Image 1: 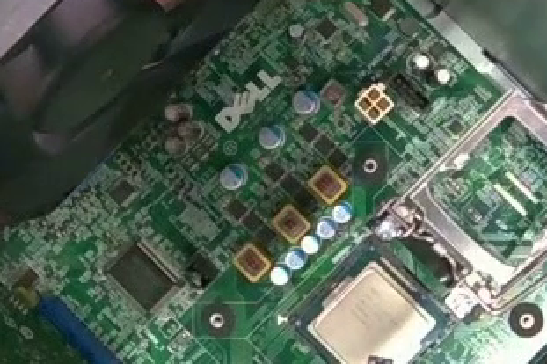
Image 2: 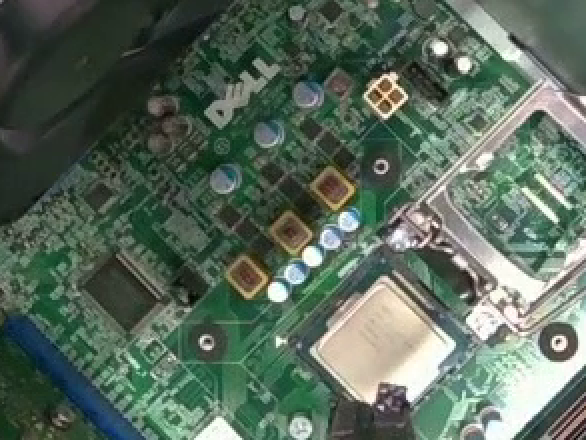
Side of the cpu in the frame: right.
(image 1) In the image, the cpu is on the right.
